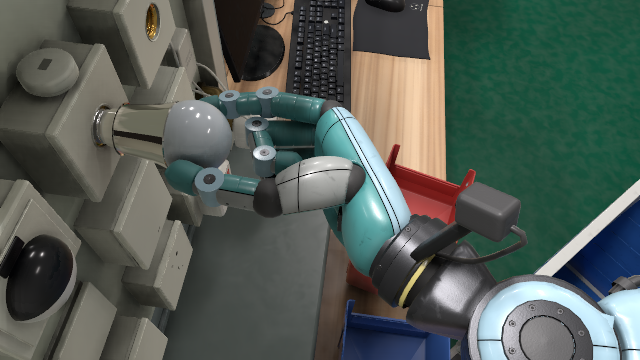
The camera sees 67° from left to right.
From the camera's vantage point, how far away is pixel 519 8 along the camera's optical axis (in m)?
2.46

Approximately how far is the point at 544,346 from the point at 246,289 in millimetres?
562

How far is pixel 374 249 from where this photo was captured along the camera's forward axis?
0.31 metres

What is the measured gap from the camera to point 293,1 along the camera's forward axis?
1.25 meters

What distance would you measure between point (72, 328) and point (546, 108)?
211.1 centimetres

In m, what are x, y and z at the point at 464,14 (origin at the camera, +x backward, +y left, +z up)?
(-2.411, -0.726, 0.832)

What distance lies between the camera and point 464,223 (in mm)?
232

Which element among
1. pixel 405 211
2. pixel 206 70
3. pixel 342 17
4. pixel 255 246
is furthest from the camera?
pixel 342 17

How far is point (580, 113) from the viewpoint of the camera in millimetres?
2089

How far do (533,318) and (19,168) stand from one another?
0.35 meters

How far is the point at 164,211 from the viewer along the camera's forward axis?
1.696 ft

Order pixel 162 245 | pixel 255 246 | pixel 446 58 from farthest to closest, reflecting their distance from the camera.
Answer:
pixel 446 58
pixel 255 246
pixel 162 245

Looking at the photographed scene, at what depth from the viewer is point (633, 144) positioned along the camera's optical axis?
79.09 inches

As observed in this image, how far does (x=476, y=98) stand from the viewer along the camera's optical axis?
2.11m

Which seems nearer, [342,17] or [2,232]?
[2,232]

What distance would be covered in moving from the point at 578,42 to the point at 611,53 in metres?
0.16

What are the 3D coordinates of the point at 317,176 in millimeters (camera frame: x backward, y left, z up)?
(-309, 2, 2)

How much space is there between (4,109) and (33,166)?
0.05m

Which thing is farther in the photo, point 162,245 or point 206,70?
point 206,70

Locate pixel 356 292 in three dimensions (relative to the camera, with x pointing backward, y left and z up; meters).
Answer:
(-0.835, -0.064, -0.196)

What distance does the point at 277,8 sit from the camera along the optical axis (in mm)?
1222

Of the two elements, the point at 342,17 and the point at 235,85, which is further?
the point at 342,17

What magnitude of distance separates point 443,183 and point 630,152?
152.9 centimetres
